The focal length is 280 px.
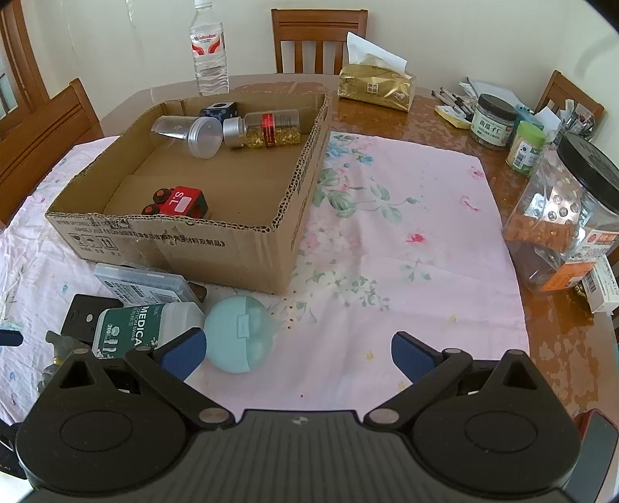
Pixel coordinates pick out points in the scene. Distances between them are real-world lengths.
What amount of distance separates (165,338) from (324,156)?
26.1 cm

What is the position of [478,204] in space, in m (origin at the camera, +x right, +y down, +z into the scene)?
(0.214, -0.073, 0.292)

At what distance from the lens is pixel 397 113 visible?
432mm

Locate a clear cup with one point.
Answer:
[188,132]

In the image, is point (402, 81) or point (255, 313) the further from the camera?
point (402, 81)

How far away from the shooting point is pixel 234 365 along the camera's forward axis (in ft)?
0.599

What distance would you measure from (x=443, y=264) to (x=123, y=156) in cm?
39.3

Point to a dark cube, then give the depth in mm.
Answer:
(218,111), 327 mm

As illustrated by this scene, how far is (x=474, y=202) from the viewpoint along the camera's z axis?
29.4 cm

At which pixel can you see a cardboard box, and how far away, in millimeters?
(247, 247), 183 millimeters

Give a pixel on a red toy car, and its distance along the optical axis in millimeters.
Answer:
[180,201], 244 millimeters

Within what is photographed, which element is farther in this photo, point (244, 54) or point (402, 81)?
point (244, 54)

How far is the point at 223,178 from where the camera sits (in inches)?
12.11

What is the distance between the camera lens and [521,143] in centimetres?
30.7

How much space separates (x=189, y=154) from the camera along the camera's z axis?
0.349 meters

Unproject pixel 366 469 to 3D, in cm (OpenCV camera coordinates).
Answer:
(1.2, 3.6, 4.0)

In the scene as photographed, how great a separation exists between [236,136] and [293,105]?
8.6 cm

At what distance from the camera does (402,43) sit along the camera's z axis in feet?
2.947

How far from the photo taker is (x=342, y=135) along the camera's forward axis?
0.378 metres

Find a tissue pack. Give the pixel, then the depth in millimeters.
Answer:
(376, 82), 413 millimeters

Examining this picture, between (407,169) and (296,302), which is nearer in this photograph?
(296,302)

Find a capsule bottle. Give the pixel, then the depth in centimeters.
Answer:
[264, 128], 31.1 centimeters
